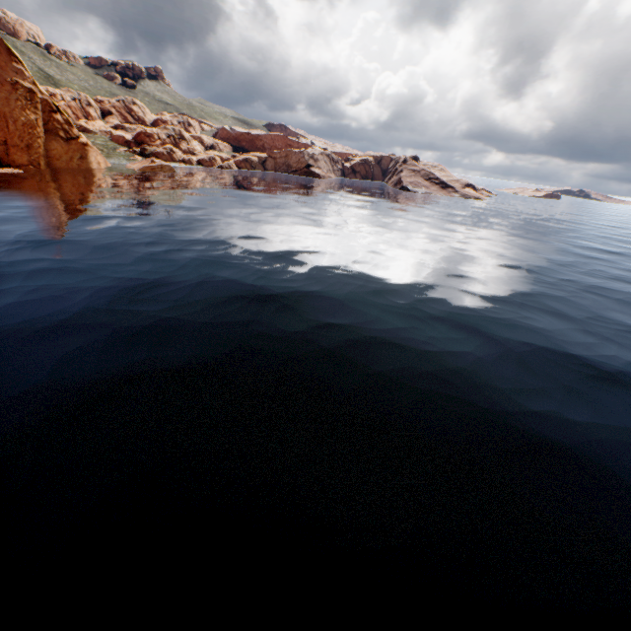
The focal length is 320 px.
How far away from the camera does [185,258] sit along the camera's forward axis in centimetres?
2472

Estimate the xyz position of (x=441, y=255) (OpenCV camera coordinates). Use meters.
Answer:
(13.76, -6.53, 34.53)

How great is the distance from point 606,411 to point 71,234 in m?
37.6

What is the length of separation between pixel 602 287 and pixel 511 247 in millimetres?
13218

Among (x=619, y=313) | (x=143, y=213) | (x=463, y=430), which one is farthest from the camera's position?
(x=143, y=213)

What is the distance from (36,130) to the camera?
5325cm

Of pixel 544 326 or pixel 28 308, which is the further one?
pixel 544 326

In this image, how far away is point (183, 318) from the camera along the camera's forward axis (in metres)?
16.8

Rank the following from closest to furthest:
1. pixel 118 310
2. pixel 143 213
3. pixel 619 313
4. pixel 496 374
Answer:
pixel 496 374, pixel 118 310, pixel 619 313, pixel 143 213

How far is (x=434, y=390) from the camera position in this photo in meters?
13.9

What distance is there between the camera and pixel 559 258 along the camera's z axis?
40000 millimetres

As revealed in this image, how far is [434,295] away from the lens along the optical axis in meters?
24.0

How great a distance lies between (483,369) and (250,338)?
1179cm

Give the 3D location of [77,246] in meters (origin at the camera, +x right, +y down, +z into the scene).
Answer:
(-18.31, -5.27, 24.27)

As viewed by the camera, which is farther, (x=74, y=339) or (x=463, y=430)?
(x=74, y=339)

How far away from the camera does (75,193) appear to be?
4097 centimetres

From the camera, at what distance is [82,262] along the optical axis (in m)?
21.7

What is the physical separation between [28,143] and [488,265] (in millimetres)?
72864

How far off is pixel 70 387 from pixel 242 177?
257ft

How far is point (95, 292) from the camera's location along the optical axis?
717 inches

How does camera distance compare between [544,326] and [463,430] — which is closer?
[463,430]

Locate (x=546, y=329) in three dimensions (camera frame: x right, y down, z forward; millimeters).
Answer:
(15217, 941, 20766)

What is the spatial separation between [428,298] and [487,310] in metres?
4.14
